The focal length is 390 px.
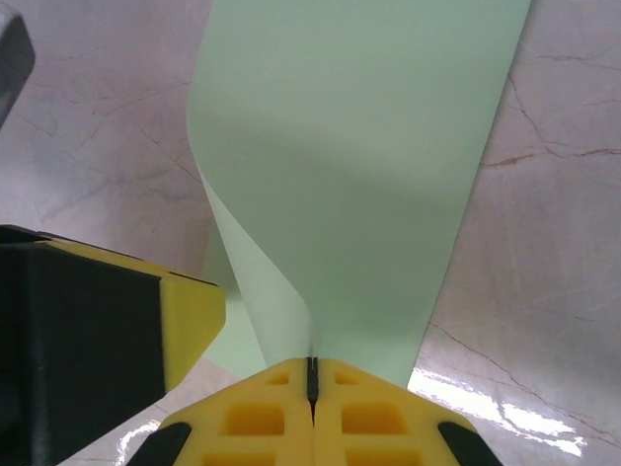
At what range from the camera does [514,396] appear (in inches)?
4.80

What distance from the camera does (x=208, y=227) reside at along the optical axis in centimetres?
17.3

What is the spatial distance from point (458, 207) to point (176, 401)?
15.8 centimetres

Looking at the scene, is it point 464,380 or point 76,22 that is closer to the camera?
point 464,380

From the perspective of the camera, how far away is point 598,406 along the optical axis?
112mm

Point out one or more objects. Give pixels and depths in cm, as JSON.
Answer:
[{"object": "tabletop", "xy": [559, 243], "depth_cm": 11.4}, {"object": "sheet", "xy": [360, 194], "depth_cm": 13.8}]

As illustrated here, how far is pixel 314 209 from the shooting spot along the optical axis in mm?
147

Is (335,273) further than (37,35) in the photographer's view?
No

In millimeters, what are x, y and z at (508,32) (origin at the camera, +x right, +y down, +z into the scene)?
(60, -61, 117)

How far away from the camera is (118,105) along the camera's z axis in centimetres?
19.4

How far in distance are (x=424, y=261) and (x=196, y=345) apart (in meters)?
0.08

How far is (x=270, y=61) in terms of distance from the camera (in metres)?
0.15

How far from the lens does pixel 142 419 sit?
0.20m

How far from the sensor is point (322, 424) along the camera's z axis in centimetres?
6.2

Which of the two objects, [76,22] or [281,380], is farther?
[76,22]

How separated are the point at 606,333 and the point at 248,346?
127 millimetres

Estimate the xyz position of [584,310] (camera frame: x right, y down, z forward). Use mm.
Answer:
(80, 23, 113)

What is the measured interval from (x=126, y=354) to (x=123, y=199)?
0.11m
